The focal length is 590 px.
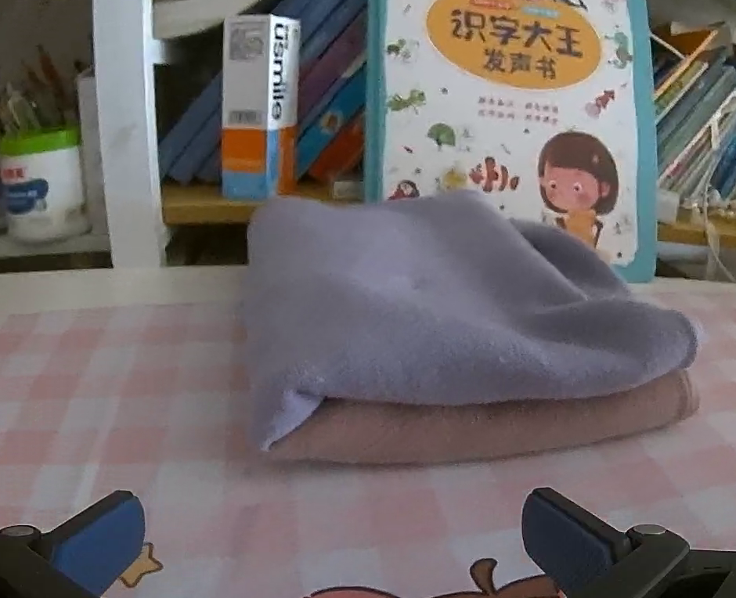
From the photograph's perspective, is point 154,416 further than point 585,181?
No

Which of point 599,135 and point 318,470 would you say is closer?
point 318,470

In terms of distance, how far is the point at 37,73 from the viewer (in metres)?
0.532

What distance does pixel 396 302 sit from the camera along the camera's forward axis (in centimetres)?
22.0

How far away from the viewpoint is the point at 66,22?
0.581 meters

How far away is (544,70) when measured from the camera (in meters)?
0.422

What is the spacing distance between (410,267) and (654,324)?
118 millimetres

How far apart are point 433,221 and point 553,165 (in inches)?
5.94

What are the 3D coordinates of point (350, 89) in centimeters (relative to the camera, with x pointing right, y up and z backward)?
(-1.3, 17.5, -46.8)

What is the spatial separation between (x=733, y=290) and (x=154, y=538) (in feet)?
1.599

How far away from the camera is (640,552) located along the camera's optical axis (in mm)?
83

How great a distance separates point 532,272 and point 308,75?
282mm

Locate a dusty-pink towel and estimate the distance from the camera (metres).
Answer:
(490,428), 0.220 metres

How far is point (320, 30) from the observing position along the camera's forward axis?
45.1 cm

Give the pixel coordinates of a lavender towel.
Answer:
(435,299)

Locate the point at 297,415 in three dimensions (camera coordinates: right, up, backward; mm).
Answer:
(-24, -40, -199)

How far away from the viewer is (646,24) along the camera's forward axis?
42.8 cm

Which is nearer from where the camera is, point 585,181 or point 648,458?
point 648,458

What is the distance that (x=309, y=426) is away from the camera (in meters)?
0.207
